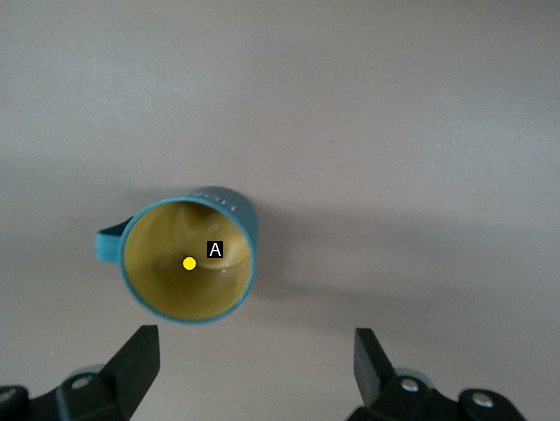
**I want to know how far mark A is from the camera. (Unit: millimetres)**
297 mm

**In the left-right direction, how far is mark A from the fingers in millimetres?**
69 mm to the left

